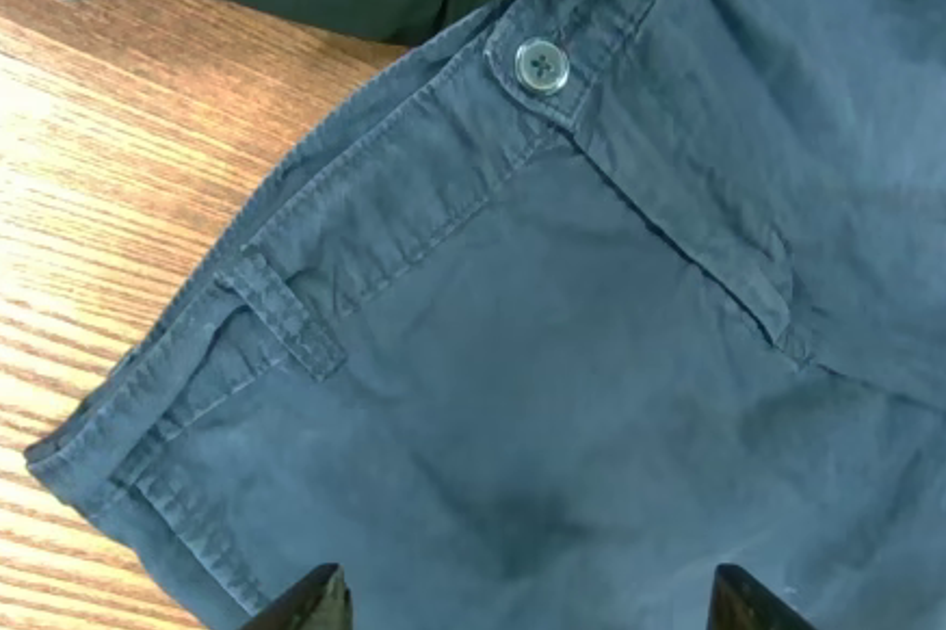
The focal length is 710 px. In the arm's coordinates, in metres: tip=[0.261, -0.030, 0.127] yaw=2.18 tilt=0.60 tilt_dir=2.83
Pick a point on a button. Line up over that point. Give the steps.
Button: at (542, 59)
Spot straight below the gripper: (325, 420)
Gap right in the image ≈ 0.068 m
Gap up in the image ≈ 0.111 m
Image right, in the arm's axes = (cos(yaw), sin(yaw)) = (cos(2.18), sin(2.18)) = (-0.572, 0.820)
Image up, in the arm's axes = (-sin(yaw), cos(yaw)) = (-0.820, -0.572)
Move = gap right × image right + gap up × image up = 0.068 × (-0.572, 0.820) + 0.111 × (-0.820, -0.572) = (-0.130, -0.008) m
Target = tip + move = (0.261, -0.030) + (-0.130, -0.008) = (0.131, -0.038) m
Distance to move = √((-0.130)² + (-0.008)²) = 0.130 m
Lined up before moving (within 0.02 m)? 0.130 ≥ 0.02, so no
